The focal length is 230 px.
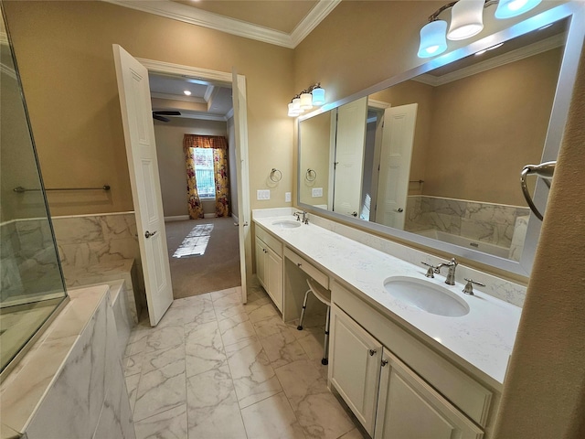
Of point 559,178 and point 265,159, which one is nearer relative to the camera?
point 559,178

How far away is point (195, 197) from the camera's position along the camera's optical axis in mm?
6223

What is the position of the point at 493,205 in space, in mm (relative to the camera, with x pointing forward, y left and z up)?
(1074, -949, 67)

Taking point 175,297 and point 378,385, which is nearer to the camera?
point 378,385

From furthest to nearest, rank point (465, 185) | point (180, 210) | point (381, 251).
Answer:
1. point (180, 210)
2. point (381, 251)
3. point (465, 185)

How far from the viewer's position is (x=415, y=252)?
4.58 ft

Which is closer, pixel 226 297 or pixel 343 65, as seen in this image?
pixel 343 65

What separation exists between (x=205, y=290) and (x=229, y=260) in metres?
0.87

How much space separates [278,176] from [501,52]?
2.08 m

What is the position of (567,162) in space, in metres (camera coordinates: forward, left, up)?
(0.36, -0.43, 0.09)

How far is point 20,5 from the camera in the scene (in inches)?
68.3

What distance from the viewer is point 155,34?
81.4 inches

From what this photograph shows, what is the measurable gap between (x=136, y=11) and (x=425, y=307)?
125 inches

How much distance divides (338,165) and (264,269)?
4.36ft

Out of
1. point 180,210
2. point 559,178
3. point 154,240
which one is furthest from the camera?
point 180,210

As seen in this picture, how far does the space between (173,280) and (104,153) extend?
165cm

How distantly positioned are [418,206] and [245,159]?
1.79 m

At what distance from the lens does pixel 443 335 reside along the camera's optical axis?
0.79 m

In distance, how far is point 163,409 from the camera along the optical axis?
139cm

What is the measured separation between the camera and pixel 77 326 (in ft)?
2.36

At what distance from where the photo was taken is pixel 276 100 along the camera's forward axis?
103 inches

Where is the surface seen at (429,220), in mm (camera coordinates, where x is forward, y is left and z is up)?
(1333, -802, -8)

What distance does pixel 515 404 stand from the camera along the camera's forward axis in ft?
1.42
